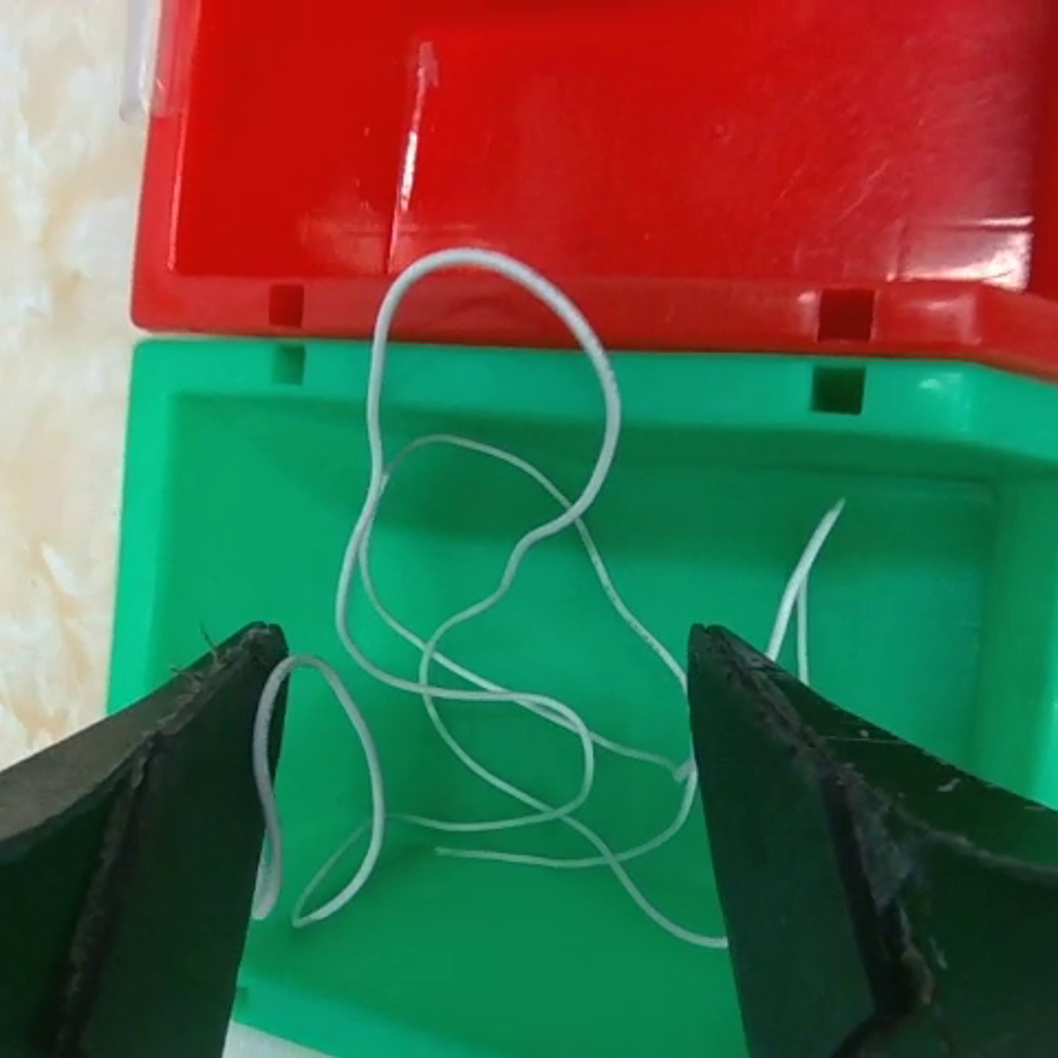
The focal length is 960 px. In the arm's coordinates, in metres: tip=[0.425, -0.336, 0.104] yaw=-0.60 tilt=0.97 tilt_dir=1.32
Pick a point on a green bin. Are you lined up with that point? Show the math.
Green bin: pixel (199, 441)
Going straight down, the gripper lands at: (634, 618)
Gap right in the picture ≈ -0.061 m
Gap up in the picture ≈ 0.036 m
Picture right, in the arm's axes = (cos(yaw), sin(yaw)) = (cos(-0.60), sin(-0.60)) = (0.825, -0.565)
Picture up, in the arm's axes = (-sin(yaw), cos(yaw)) = (0.565, 0.825)
Move = gap right × picture right + gap up × picture up = -0.061 × (0.825, -0.565) + 0.036 × (0.565, 0.825) = (-0.030, 0.064) m
New position = tip + move = (0.425, -0.336) + (-0.030, 0.064) = (0.395, -0.272) m
Length of the move = √((-0.030)² + 0.064²) = 0.071 m
Lined up (within 0.02 m)? 0.071 ≥ 0.02, so no
